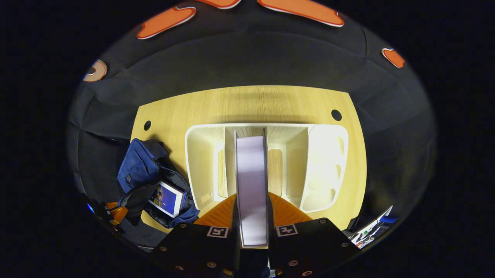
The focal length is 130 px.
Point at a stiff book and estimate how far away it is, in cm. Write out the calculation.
Position in the image: (251, 185)
Edge pixels: (236, 189), (267, 189)
Size in the image = 267 − 236 = 31 px
Actual size ≈ 3.4 cm
Distance from the camera = focal length × actual size ÷ size in the image = 130 × 3.4 ÷ 31 = 14.3 cm
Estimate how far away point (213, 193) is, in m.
0.372
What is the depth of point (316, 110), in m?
0.416
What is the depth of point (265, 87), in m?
0.442
